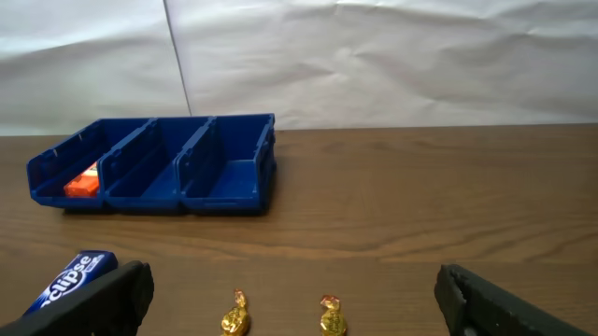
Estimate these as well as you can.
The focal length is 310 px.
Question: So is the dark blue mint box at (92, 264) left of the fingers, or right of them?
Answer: Pretty sure it's left.

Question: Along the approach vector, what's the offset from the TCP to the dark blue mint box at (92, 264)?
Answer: 14.3 cm.

